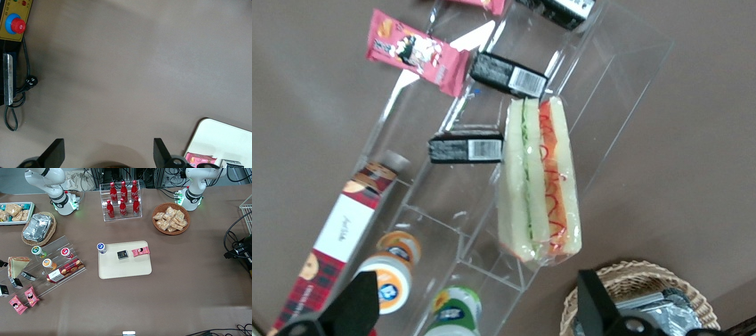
I need to center on the sandwich at (539, 183). Shift left or right? Tell me briefly. Right for the sandwich at (539, 183).
Compute the up-down displacement of the sandwich at (539, 183) from the gripper's pointing axis in the end effector's frame. No need to be exact. Tell me briefly. 2 cm up.
How far forward until the jaws are level with the sandwich at (539, 183)? No need to be exact. Tell me briefly. 11 cm.
